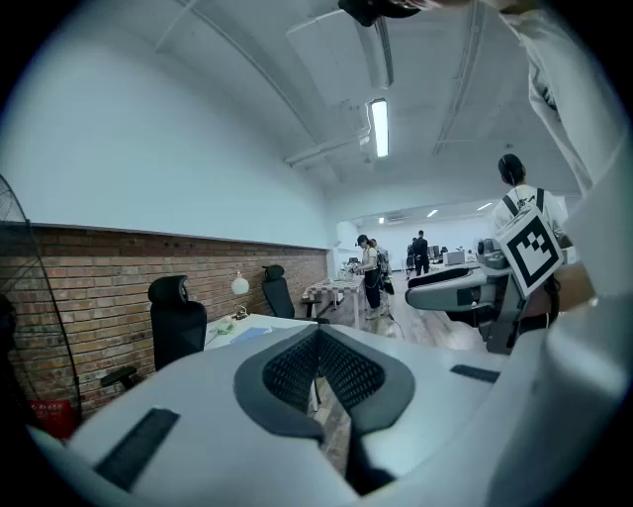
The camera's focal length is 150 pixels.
**Question:** distance camera the spot at (233,307)
**Answer:** 1.26 m

**Question:** From this vantage point, how far off is the spot at (336,379)?
**Answer:** 0.08 m

**Question:** How far is the spot at (239,161) from me, looking through this camera?
**Answer:** 1.30 m

**Question:** Roughly how far is the spot at (317,302) from the spot at (239,161) in the actual scene?
**Answer:** 1.80 m

